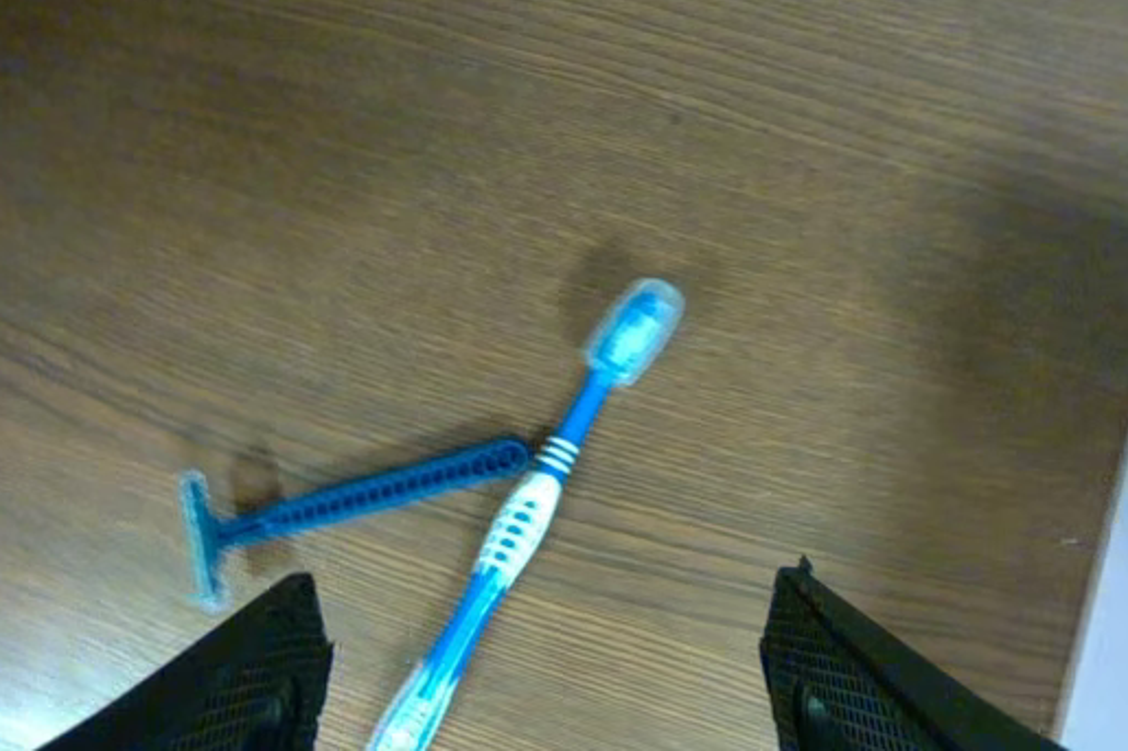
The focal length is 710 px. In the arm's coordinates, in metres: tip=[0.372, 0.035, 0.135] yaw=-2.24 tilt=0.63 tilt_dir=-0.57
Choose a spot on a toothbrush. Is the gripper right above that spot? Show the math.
Toothbrush: pixel (546, 489)
Where the gripper would land: (576, 531)
Offset right in the picture ≈ -0.010 m
Offset up in the picture ≈ 0.014 m
Picture right, in the arm's axes = (cos(yaw), sin(yaw)) = (cos(-2.24), sin(-2.24)) = (-0.620, -0.784)
Picture up, in the arm's axes = (-sin(yaw), cos(yaw)) = (0.784, -0.620)
Move = offset right × picture right + offset up × picture up = -0.010 × (-0.620, -0.784) + 0.014 × (0.784, -0.620) = (0.017, -0.001) m
Goal = tip + move = (0.372, 0.035) + (0.017, -0.001) = (0.389, 0.034) m
Length of the move = √(0.017² + (-0.001)²) = 0.017 m
Lined up (within 0.02 m)? 0.017 < 0.02, so yes
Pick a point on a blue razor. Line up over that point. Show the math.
Blue razor: pixel (364, 495)
Where the gripper would land: (576, 531)
Offset right in the picture ≈ -0.071 m
Offset up in the picture ≈ 0.011 m
Picture right, in the arm's axes = (cos(yaw), sin(yaw)) = (cos(-2.24), sin(-2.24)) = (-0.620, -0.784)
Picture up, in the arm's axes = (-sin(yaw), cos(yaw)) = (0.784, -0.620)
Move = offset right × picture right + offset up × picture up = -0.071 × (-0.620, -0.784) + 0.011 × (0.784, -0.620) = (0.053, 0.049) m
Goal = tip + move = (0.372, 0.035) + (0.053, 0.049) = (0.425, 0.084) m
Length of the move = √(0.053² + 0.049²) = 0.072 m
Lined up before moving (within 0.02 m)? 0.072 ≥ 0.02, so no
